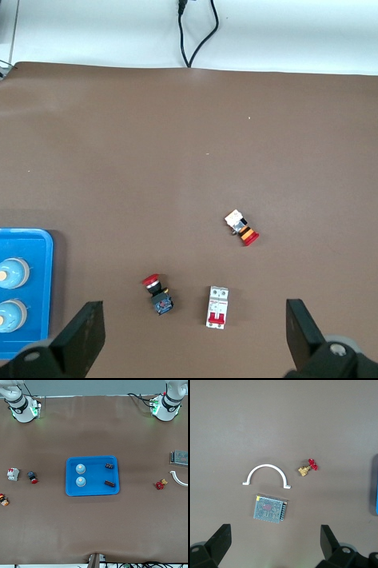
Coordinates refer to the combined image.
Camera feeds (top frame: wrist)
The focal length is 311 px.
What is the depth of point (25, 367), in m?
0.10
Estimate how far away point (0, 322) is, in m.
0.61
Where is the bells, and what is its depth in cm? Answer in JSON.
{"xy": [8, 317], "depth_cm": 61.7}
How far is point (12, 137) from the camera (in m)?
0.70
